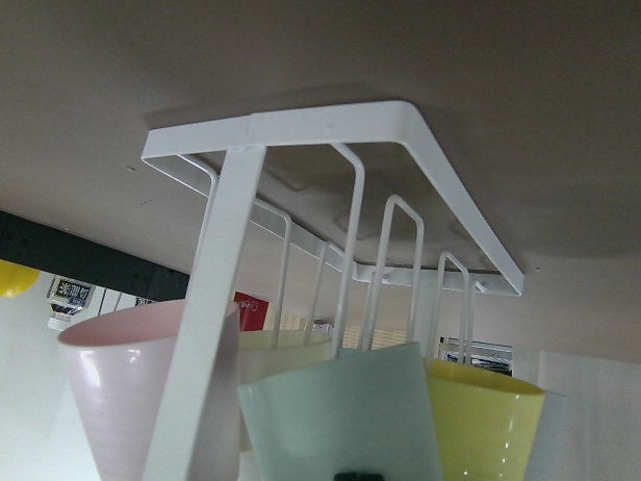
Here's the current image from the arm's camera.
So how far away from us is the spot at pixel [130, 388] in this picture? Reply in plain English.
The distance between the lens and the spot at pixel [130, 388] is 17.8cm.
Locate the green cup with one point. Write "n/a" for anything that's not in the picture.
[339, 416]
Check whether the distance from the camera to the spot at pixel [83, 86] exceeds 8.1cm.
yep
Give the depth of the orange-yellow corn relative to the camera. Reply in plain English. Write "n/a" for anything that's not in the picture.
n/a
